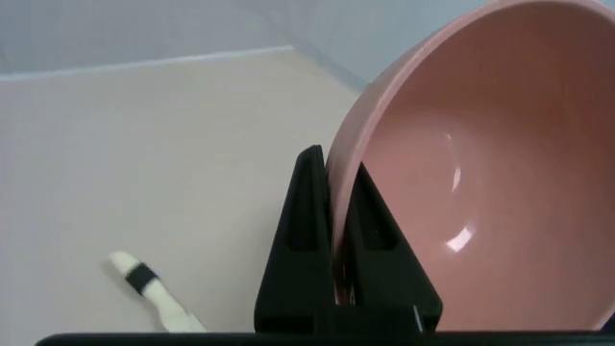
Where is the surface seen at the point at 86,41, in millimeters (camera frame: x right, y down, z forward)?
(-352, -218, 501)

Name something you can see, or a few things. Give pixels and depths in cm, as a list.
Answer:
- white-handled utensil (149,287): 30.7 cm

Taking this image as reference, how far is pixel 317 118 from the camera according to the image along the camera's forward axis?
25.60 inches

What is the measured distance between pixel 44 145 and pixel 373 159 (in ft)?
1.465

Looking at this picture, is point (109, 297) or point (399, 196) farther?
point (109, 297)

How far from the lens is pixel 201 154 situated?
47.5cm

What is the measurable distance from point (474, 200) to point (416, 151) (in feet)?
0.138

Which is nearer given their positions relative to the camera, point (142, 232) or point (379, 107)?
point (379, 107)

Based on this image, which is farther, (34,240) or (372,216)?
(34,240)

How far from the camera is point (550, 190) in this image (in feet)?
0.493

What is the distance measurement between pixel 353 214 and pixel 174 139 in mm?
454

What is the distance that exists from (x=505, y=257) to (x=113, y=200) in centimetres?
39.9

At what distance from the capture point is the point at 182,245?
0.363 meters

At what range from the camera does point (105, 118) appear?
0.466 metres

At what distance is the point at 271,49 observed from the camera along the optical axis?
0.825 m

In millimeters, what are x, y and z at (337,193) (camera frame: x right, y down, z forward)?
(9, 4, 85)

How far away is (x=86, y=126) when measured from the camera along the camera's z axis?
0.444 m

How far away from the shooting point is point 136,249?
1.125 feet
